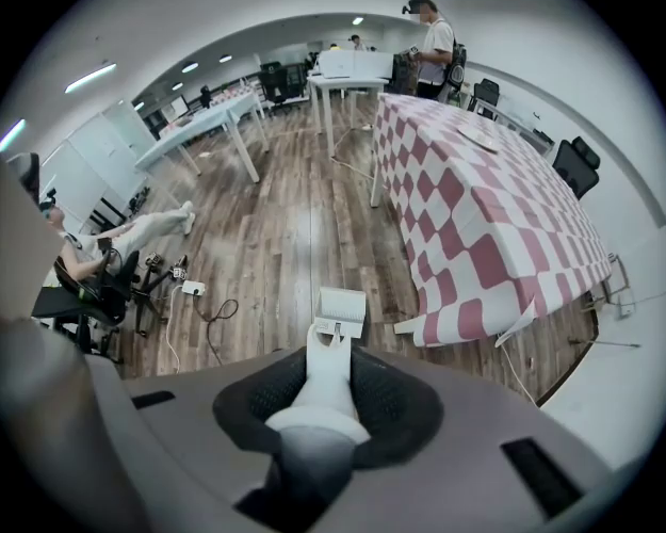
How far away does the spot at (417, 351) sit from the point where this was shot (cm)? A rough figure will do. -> The depth is 76 cm.
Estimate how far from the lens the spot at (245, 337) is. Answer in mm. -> About 843 mm.
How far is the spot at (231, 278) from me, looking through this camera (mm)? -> Roughly 1010 mm.
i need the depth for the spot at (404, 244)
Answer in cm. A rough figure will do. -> I'd estimate 103 cm.
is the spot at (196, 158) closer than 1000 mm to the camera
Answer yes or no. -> no
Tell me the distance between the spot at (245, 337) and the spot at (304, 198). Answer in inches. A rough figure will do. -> Just about 44 in.
